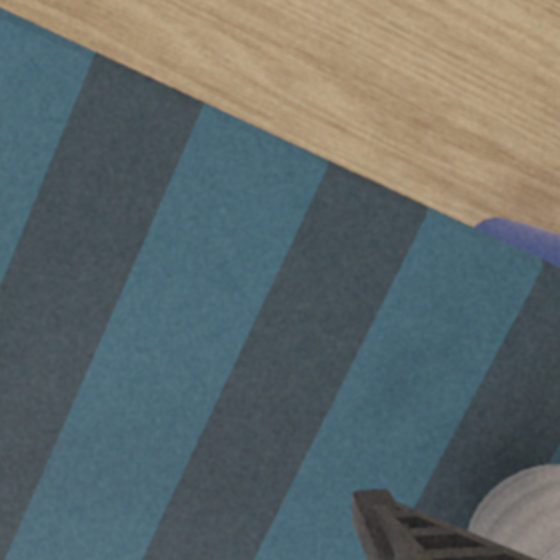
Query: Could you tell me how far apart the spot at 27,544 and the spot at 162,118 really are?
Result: Around 9.9cm.
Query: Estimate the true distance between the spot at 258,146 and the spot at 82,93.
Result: Around 3.7cm.
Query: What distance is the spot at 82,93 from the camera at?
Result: Around 15.1cm.
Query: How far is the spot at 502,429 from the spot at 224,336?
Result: Around 6.7cm.
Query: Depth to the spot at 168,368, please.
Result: Around 16.5cm.
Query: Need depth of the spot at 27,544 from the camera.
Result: Around 16.9cm.
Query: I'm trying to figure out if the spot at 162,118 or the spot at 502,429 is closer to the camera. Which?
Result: The spot at 162,118.
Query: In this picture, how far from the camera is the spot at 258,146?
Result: Around 15.8cm.
